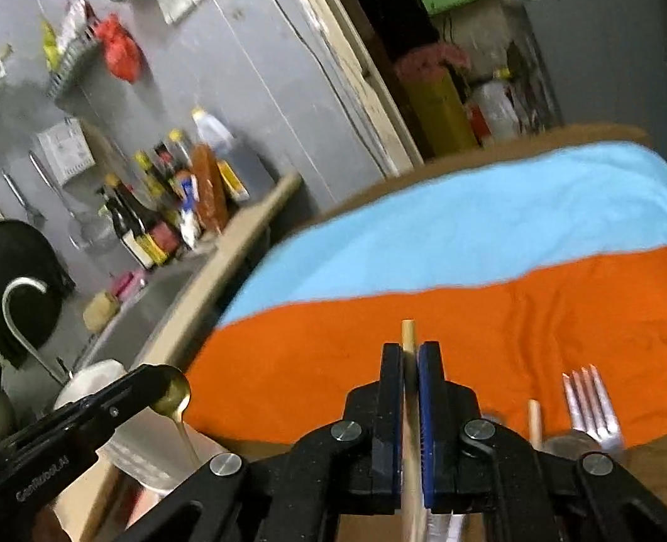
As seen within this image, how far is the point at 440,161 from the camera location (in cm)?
44.6

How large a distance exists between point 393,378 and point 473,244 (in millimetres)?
254

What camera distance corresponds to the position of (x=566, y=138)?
1.121 feet

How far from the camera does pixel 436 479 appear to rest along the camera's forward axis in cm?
6.8

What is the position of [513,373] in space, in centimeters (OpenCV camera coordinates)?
(11.2, 6.7, 22.1)

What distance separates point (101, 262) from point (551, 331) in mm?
1069

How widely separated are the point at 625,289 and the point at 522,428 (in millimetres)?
120

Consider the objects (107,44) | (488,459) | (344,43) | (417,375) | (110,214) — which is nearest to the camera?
(488,459)

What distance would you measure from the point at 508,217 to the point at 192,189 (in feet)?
2.37

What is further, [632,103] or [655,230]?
[632,103]

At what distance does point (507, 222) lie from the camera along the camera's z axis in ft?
1.03

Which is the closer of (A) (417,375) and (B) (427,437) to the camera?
(B) (427,437)

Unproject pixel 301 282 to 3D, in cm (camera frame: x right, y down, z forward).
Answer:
(-3.6, 1.3, 43.0)

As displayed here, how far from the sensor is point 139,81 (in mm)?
822

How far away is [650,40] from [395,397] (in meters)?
1.14

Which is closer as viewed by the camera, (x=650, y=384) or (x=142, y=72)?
(x=650, y=384)

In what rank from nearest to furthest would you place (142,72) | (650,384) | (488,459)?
(488,459) → (650,384) → (142,72)

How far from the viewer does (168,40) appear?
72.1 centimetres

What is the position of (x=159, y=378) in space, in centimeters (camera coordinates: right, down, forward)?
(-9.8, 5.9, 19.3)

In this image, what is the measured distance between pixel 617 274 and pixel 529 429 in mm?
129

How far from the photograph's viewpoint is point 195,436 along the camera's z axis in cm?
29.5

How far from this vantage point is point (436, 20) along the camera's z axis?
60.86 inches

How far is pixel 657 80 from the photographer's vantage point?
0.67 metres
